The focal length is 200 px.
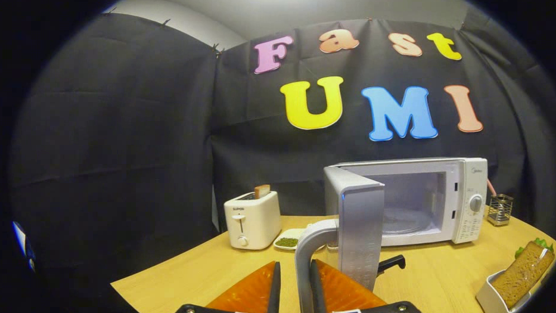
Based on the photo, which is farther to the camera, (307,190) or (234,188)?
(234,188)

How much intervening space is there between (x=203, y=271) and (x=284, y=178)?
62.1 cm

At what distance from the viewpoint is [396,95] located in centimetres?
75.9

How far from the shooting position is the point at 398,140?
0.740 metres

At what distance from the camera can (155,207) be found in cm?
73.3

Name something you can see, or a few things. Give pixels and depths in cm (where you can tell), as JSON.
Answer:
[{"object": "sandwich", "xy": [524, 270]}, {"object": "white dish", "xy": [488, 304]}, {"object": "wire holder", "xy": [500, 209]}, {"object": "dark handle", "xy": [391, 263]}, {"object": "white microwave", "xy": [443, 202], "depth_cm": 31.9}, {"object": "white toaster", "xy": [253, 220], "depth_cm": 49.8}]

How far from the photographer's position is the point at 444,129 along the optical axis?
65.2 centimetres

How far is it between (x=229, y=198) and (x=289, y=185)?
14.31 inches

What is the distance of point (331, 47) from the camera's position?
0.912 m

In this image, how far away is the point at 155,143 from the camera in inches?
31.08

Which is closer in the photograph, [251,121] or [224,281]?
[224,281]

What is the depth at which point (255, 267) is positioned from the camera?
1.259 feet

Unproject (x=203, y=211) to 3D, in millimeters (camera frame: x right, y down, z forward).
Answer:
(-399, 319, 940)

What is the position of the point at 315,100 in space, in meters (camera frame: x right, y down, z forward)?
(0.175, -0.318, 0.907)

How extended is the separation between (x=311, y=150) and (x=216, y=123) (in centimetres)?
59.4

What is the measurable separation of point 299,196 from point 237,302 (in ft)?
2.716

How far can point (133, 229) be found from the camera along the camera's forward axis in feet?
2.004

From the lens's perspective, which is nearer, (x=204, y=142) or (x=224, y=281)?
(x=224, y=281)
